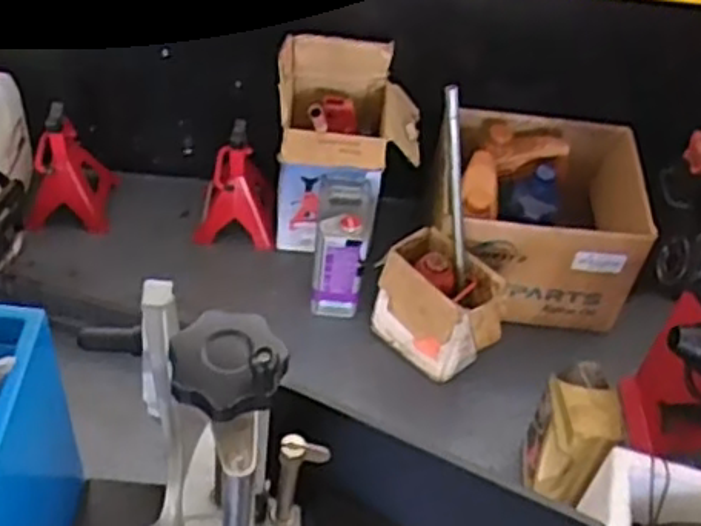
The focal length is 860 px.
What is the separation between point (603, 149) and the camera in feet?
5.788

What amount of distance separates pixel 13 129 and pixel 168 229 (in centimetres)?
38.8

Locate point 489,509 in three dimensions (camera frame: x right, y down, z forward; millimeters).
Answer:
(101, 179, 629)

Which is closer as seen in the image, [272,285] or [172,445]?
[172,445]

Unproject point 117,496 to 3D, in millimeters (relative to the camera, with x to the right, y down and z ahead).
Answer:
(-185, 185, 682)

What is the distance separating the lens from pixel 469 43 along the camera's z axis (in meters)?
1.754

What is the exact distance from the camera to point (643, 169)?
1.673 meters

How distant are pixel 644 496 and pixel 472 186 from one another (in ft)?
2.294

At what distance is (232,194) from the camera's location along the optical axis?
5.886ft

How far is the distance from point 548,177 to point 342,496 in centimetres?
116.3

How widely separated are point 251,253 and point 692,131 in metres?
0.927

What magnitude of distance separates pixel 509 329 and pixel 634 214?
1.122 ft

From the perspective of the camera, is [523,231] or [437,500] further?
[523,231]

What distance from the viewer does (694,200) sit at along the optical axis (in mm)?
1638

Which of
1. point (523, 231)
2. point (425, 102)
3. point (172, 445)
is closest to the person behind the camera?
point (172, 445)

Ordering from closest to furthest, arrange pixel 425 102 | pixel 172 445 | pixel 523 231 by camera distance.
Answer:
pixel 172 445
pixel 523 231
pixel 425 102

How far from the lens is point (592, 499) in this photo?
1.144 m

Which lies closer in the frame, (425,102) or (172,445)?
(172,445)

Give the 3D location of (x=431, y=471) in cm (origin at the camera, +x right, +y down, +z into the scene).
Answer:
(5.9, 15.4, 63.8)

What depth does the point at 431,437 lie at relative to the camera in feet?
5.213

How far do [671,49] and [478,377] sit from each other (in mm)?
724

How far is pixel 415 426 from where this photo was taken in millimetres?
1612

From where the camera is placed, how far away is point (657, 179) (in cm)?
173.2
